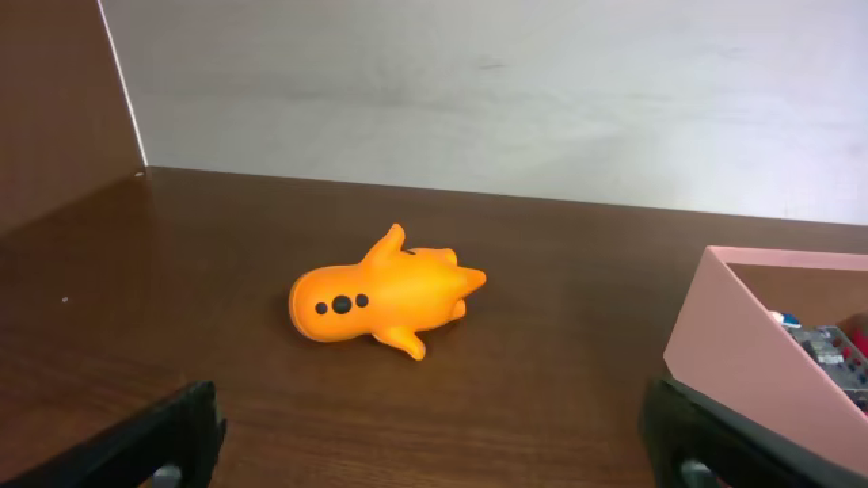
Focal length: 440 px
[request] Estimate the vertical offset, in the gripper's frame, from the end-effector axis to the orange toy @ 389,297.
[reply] 10.7 cm down
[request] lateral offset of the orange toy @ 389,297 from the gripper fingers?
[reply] 3.4 cm left
